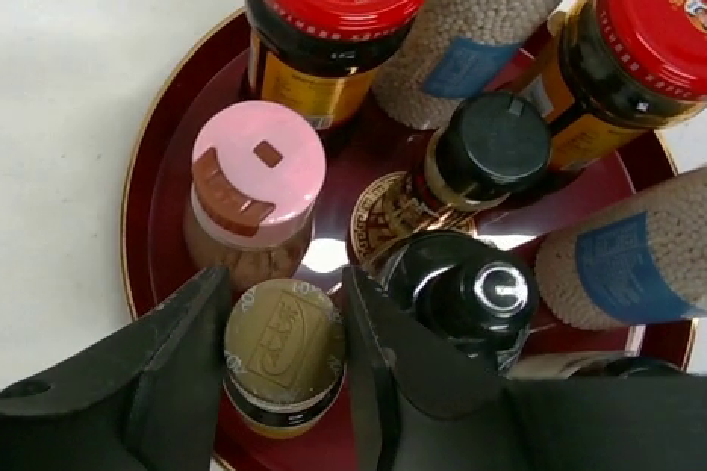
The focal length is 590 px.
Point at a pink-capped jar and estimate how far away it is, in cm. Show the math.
Location: (259, 156)
Edges: (191, 188), (314, 204)
Apparent size = √((314 − 191)² + (204 − 188)²) = 124 px
Physical size ≈ 4.2 cm
Depth = focal length × physical size ÷ apparent size = 590 × 4.2 ÷ 124 = 20.0 cm
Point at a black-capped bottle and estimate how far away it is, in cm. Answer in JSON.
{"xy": [464, 288], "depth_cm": 16.8}
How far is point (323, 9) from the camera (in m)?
0.193
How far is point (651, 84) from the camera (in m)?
0.210
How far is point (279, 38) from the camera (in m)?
0.209
